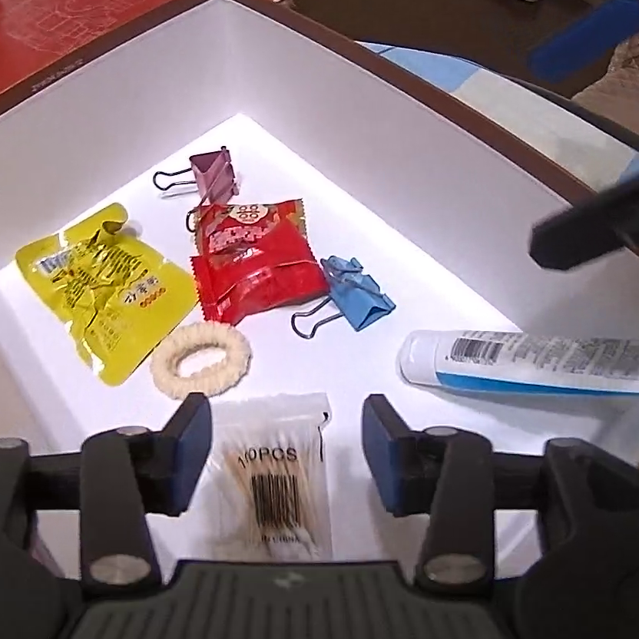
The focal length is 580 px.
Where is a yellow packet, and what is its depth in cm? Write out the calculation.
Pixel: (104, 289)
Edges: (63, 323), (146, 243)
Apparent size = √((146 − 63)² + (323 − 243)²) = 115 px
True size ≈ 7.0 cm
Distance = focal length × true size / apparent size = 580 × 7.0 / 115 = 35.3 cm
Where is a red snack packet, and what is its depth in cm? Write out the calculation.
Pixel: (257, 255)
Edges: (193, 273), (307, 238)
Apparent size = √((307 − 193)² + (273 − 238)²) = 119 px
True size ≈ 6.9 cm
Distance = focal length × true size / apparent size = 580 × 6.9 / 119 = 33.6 cm
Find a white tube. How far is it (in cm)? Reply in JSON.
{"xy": [538, 362], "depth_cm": 22.6}
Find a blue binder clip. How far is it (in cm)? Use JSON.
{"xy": [357, 293], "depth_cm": 31.4}
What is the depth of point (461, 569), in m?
0.060
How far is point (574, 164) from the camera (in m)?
0.381
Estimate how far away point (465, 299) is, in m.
0.318
